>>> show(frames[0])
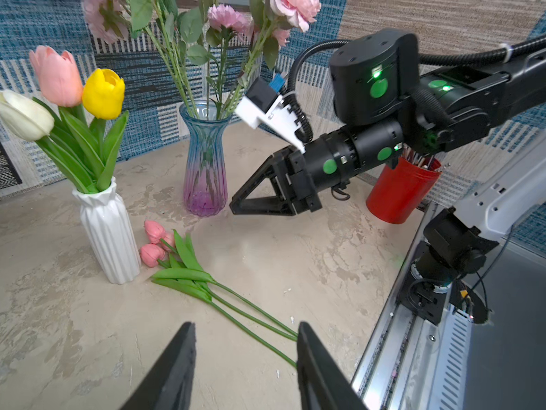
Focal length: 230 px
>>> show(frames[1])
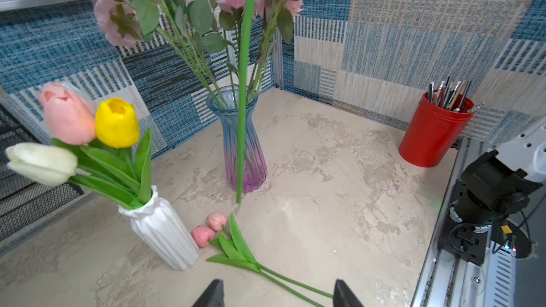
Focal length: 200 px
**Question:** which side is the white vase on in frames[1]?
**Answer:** left

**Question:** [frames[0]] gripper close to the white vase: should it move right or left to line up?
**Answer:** left

